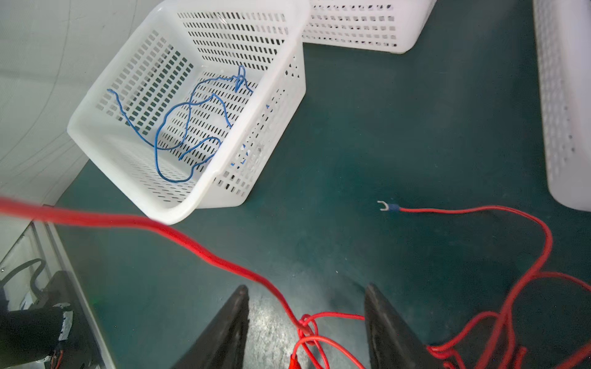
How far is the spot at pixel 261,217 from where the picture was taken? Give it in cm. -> About 26.9cm
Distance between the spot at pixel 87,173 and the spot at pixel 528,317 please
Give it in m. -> About 0.738m
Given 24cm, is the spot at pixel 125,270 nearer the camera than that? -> No
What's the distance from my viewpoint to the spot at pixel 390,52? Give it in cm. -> About 28.2cm
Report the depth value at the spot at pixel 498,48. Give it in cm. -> About 23.5cm
